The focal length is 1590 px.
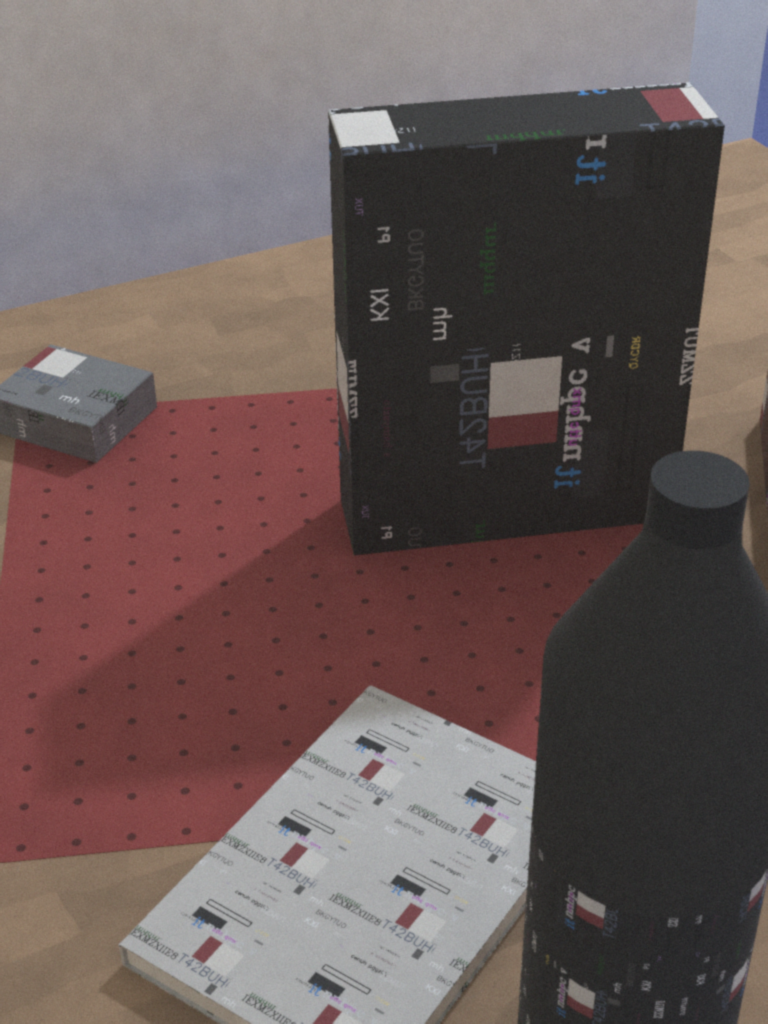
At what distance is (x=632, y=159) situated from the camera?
2.702 feet

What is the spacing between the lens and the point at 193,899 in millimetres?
731

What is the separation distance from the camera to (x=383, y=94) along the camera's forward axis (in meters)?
1.366

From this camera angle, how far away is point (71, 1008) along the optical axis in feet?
2.308

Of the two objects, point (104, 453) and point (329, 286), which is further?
point (329, 286)

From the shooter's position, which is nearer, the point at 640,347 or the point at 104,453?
the point at 640,347

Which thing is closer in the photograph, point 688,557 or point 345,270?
point 688,557

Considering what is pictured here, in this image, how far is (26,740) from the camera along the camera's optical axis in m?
0.834

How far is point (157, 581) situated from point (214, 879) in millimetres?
242

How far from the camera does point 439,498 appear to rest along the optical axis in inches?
36.88

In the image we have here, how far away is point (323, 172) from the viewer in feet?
4.535

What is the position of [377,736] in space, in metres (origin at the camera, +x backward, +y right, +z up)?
(-0.812, -0.003, -0.115)

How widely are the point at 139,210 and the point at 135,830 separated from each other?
0.682 meters

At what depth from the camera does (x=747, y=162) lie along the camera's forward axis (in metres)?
1.380

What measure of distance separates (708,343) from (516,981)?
0.570m

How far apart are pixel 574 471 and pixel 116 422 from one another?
0.306 metres

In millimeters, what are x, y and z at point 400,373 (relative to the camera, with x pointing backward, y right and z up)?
(-880, 9, 77)
